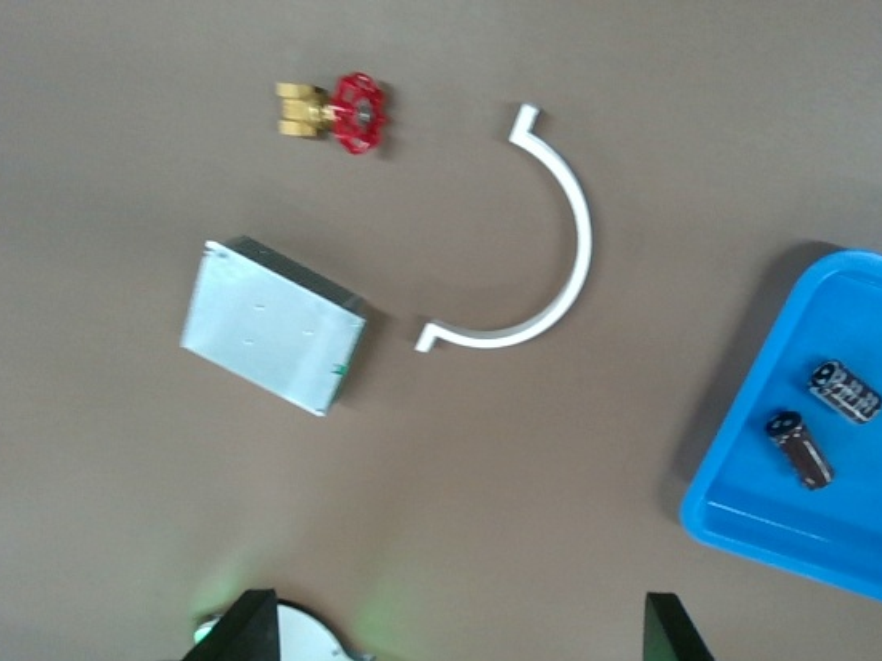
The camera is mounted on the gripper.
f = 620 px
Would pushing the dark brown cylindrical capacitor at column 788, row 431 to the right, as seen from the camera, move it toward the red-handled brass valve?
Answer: No
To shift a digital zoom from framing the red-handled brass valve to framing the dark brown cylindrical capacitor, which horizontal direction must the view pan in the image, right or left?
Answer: Right
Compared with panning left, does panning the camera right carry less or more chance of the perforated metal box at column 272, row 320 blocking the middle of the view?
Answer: Less
